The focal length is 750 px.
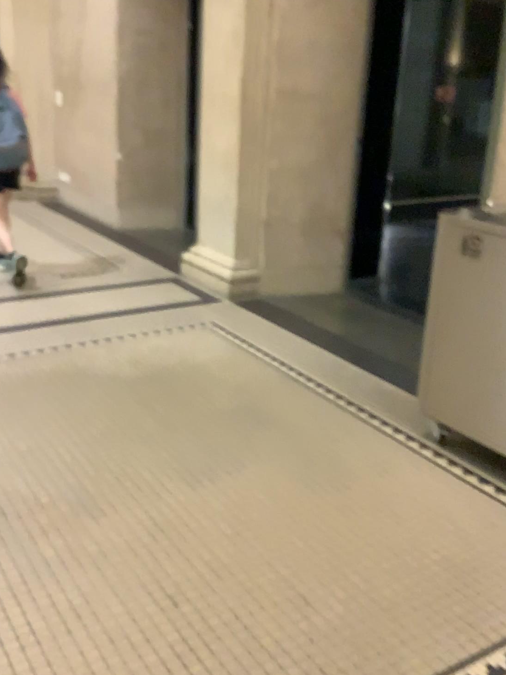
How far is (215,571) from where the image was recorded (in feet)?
7.87

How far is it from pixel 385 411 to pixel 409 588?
126 cm

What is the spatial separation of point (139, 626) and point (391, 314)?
327cm

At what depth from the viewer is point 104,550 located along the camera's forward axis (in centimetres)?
246

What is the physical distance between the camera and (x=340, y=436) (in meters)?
3.31

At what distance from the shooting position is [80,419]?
3334 millimetres

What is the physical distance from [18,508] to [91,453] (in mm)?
453

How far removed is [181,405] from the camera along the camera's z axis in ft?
11.6

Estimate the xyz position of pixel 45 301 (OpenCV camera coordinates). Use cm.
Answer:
(-133, -23, 475)

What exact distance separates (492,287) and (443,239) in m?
0.30

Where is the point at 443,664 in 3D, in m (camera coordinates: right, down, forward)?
(0.51, 0.87, 2.06)

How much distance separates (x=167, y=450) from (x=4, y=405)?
2.83ft

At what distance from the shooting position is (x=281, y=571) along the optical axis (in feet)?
7.93

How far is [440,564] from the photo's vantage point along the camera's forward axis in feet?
8.21

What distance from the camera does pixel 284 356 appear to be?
4.17 meters

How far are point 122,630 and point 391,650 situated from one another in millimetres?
747

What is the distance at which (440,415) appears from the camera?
319 centimetres

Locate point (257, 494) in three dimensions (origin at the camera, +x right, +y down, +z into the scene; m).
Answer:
(0.01, 0.58, 2.82)
